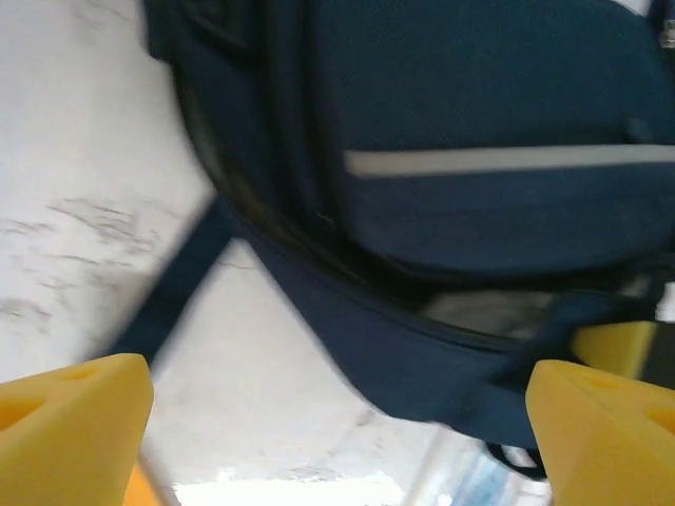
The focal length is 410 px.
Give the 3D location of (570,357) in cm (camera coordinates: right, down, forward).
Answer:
(12.7, 5.7, 21.9)

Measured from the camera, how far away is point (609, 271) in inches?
9.02

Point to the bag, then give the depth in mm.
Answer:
(475, 127), 207 mm

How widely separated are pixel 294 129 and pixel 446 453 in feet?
0.742

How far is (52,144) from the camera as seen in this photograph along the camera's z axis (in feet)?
0.629

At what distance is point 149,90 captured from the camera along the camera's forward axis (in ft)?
0.675

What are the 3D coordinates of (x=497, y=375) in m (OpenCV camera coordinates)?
(0.070, 0.053, 0.175)

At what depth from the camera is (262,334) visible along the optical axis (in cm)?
22.7

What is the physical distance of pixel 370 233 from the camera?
0.610ft

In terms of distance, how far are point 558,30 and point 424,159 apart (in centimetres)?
12.3

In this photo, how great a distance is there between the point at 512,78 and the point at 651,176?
4.05 inches

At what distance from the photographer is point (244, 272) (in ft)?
0.732

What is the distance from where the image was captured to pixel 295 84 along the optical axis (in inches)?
7.52

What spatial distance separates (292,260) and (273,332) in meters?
0.084

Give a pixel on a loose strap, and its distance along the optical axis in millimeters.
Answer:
(174, 286), 209 millimeters

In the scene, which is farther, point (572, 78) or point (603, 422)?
point (572, 78)

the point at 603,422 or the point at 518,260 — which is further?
the point at 518,260

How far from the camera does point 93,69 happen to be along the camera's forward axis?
197mm
